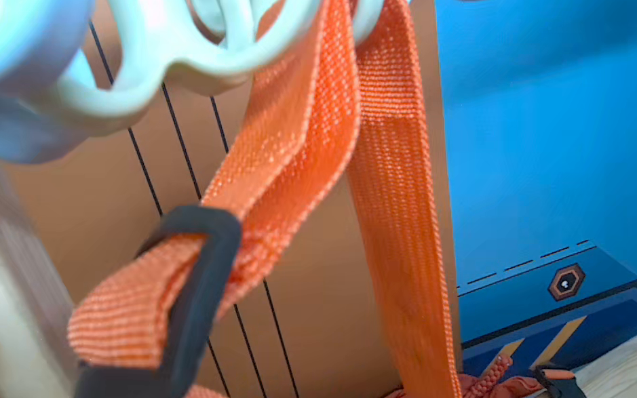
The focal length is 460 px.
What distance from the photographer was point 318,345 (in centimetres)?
49.2

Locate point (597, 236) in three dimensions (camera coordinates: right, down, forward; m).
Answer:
(0.312, 0.044, 0.557)

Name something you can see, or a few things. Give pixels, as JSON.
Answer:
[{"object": "pale green hook", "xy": [261, 53]}, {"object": "black buckle", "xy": [199, 311]}]

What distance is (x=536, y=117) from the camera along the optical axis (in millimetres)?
484

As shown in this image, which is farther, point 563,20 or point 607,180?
point 607,180

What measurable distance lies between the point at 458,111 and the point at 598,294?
1.008ft

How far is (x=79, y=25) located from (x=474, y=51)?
42.6 cm

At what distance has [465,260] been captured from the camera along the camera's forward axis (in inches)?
20.26

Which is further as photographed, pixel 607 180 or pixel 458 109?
pixel 607 180

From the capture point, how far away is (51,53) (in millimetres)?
62

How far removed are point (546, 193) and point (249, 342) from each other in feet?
1.139

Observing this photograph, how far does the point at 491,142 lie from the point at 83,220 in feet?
1.286

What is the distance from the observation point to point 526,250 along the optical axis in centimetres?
53.4

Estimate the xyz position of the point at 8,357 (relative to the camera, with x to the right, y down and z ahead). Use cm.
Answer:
(-7.3, 3.5, 9.6)

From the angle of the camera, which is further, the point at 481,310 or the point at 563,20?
the point at 481,310

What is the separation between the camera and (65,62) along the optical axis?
65 mm

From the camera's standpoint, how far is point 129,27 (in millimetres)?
92

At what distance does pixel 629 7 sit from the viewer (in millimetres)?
476
